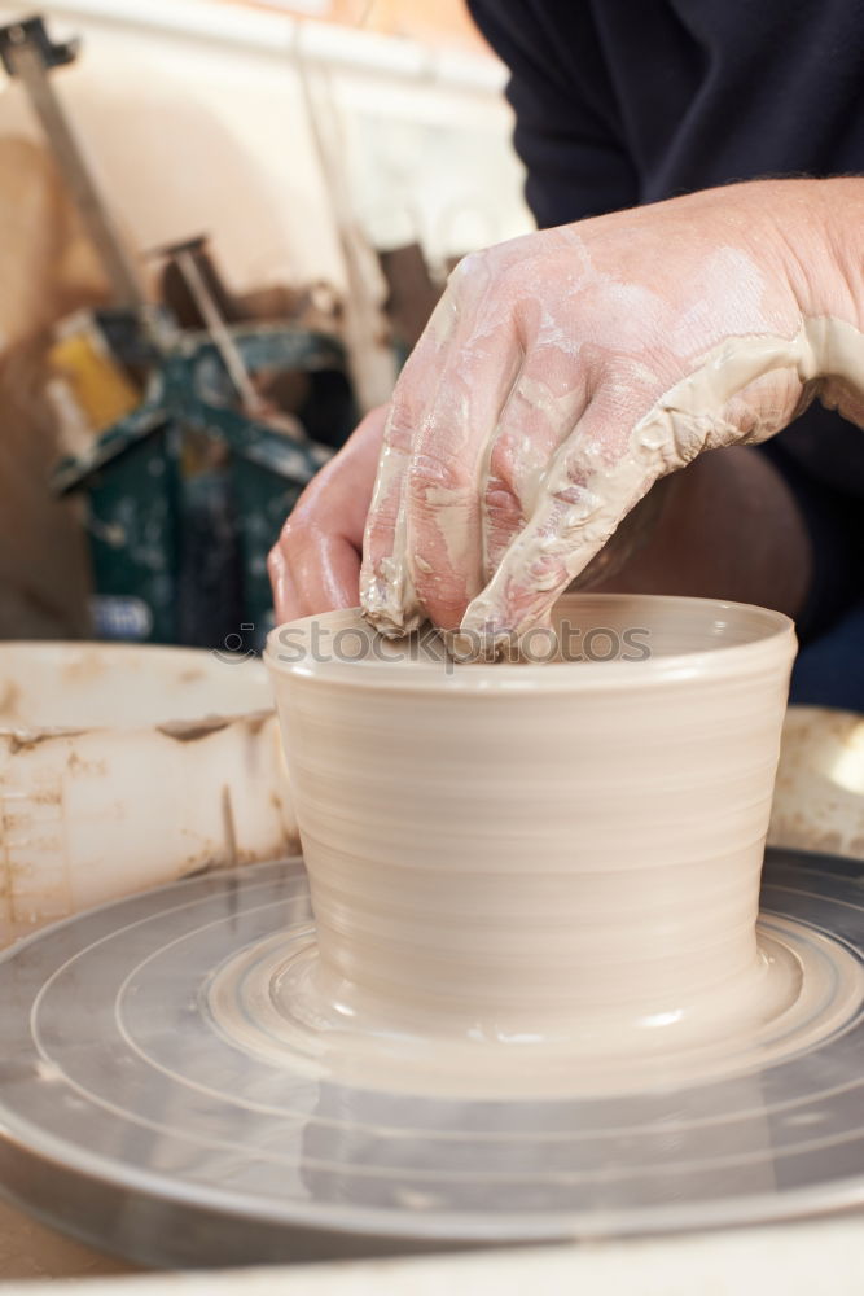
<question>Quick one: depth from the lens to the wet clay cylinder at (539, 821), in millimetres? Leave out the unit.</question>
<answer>535</answer>
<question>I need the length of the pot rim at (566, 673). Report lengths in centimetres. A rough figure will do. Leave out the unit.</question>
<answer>14</answer>
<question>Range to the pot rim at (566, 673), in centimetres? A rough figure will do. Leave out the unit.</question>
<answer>52</answer>
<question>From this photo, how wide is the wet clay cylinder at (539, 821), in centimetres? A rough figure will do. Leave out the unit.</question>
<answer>13</answer>
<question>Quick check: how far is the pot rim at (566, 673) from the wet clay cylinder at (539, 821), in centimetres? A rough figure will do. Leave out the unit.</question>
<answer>4</answer>
